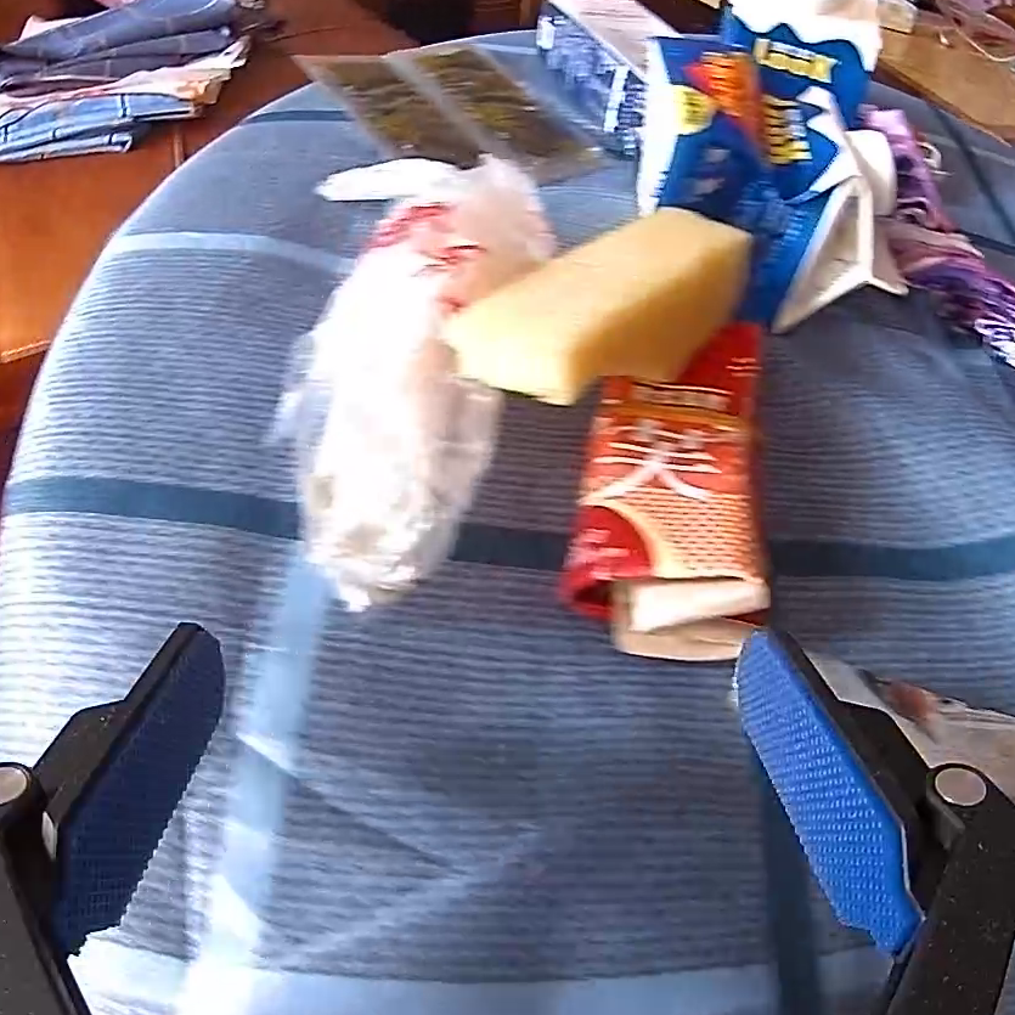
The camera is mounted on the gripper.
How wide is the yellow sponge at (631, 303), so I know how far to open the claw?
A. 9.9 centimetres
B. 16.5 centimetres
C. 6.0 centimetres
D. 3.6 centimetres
D. 3.6 centimetres
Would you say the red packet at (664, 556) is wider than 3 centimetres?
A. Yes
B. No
A. Yes
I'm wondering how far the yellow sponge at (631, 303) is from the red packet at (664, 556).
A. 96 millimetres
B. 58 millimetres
B. 58 millimetres
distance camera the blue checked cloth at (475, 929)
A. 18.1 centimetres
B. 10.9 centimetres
B. 10.9 centimetres
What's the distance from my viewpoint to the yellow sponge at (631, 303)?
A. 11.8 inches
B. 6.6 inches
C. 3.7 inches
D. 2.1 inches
B. 6.6 inches
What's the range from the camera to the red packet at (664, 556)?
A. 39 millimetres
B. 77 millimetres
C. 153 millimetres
C. 153 millimetres
